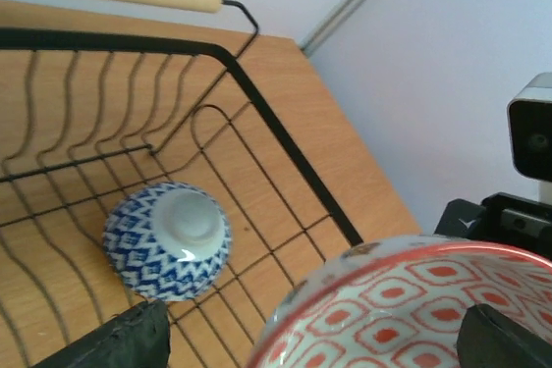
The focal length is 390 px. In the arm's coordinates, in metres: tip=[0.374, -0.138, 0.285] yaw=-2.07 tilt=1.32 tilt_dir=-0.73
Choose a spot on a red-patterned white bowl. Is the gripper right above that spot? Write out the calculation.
Red-patterned white bowl: at (356, 350)
Spot straight below the gripper: below the image
Error right in the image ≈ 0.053 m
Error up in the image ≈ 0.018 m
Image right, in the arm's axes = (cos(yaw), sin(yaw)) = (cos(-2.07), sin(-2.07)) = (-0.479, -0.878)
Image up, in the arm's axes = (-sin(yaw), cos(yaw)) = (0.878, -0.479)
Move = error right × image right + error up × image up = 0.053 × (-0.479, -0.878) + 0.018 × (0.878, -0.479) = (-0.010, -0.055) m
New position = tip + move = (0.374, -0.138) + (-0.010, -0.055) = (0.364, -0.193) m
Length of the move = √((-0.010)² + (-0.055)²) = 0.056 m
Lined up (within 0.02 m)? 0.056 ≥ 0.02, so no
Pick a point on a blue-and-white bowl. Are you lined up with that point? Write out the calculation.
Blue-and-white bowl: at (168, 239)
Spot straight below the gripper: below the image
Error right in the image ≈ 0.016 m
Error up in the image ≈ 0.148 m
Image right, in the arm's axes = (cos(yaw), sin(yaw)) = (cos(-2.07), sin(-2.07)) = (-0.479, -0.878)
Image up, in the arm's axes = (-sin(yaw), cos(yaw)) = (0.878, -0.479)
Move = error right × image right + error up × image up = 0.016 × (-0.479, -0.878) + 0.148 × (0.878, -0.479) = (0.122, -0.085) m
New position = tip + move = (0.374, -0.138) + (0.122, -0.085) = (0.496, -0.223) m
Length of the move = √(0.122² + (-0.085)²) = 0.149 m
Lined up (within 0.02 m)? 0.149 ≥ 0.02, so no
